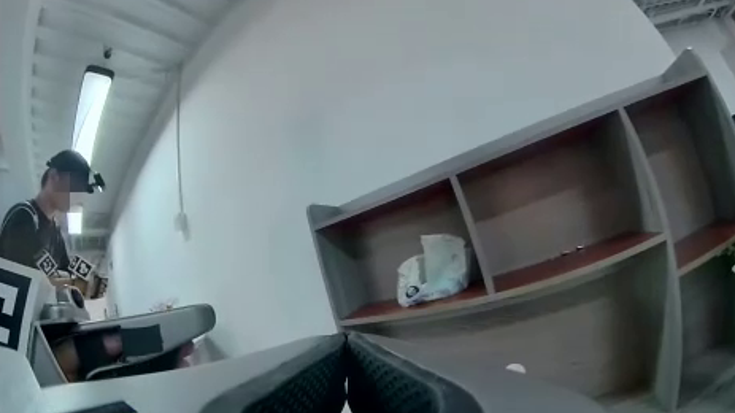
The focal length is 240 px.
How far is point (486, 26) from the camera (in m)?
0.448
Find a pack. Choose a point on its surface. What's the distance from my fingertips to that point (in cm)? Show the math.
Where the fingertips would meet: at (336, 331), depth ≈ 10.7 cm
Pack: at (434, 270), depth ≈ 41.9 cm
Forward = object depth - fingertip depth = 41.9 - 10.7 = 31.2 cm
Right of the fingertips ≈ 15.8 cm
Down from the fingertips ≈ 4.2 cm
Total distance = √(forward² + right² + down²) = √(31.2² + 15.8² + 4.2²) = 35.2 cm
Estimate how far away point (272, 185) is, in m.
0.794
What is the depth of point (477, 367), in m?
0.071
